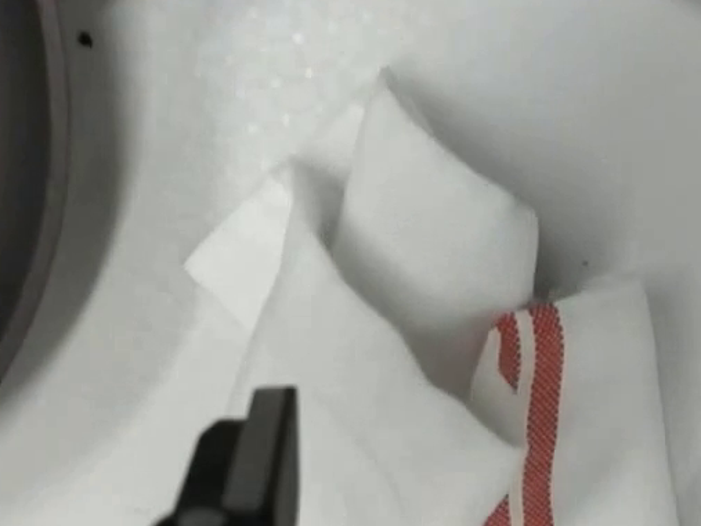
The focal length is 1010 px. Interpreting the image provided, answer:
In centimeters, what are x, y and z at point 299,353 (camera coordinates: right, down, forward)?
(-1.4, 2.6, 28.7)

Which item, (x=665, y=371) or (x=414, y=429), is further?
(x=665, y=371)

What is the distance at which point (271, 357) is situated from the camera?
0.296 meters

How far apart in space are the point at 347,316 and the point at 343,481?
0.050 metres

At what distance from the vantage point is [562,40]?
0.334 meters

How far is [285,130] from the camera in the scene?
343 millimetres

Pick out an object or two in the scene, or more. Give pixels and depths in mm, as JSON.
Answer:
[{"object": "white towel", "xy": [379, 429], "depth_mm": 277}]

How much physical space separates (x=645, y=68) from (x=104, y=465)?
23.3 cm

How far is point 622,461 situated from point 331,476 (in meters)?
0.106

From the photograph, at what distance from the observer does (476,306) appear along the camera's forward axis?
30.3 centimetres

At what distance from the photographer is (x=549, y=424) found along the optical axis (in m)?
0.316

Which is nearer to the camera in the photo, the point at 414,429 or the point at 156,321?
the point at 414,429

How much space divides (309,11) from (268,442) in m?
0.226

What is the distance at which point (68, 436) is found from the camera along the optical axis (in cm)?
36.4

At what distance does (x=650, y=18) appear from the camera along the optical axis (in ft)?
1.086

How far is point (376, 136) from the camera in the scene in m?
0.299

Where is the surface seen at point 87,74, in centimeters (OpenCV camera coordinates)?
(-8.7, -6.2, 34.2)
